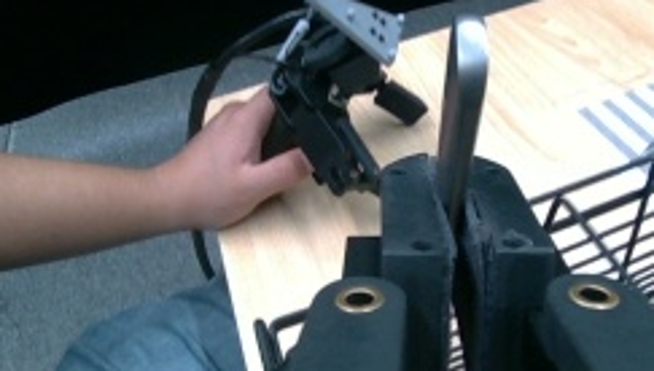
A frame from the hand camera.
**Find the distance between the surface at x=542, y=33 and the camera. Report lengths in m. Round it. Tell me briefly.**
0.54 m, roughly.

**Please report the distance between the lens and the surface at x=197, y=294. Report lengths in m. Round it. Answer in a sentence.**
I'd say 0.49 m.

**What's the distance to the surface at x=523, y=63 from the camera position? Report lengths in m. Round it. Answer in a sentence.**
I'd say 0.51 m.

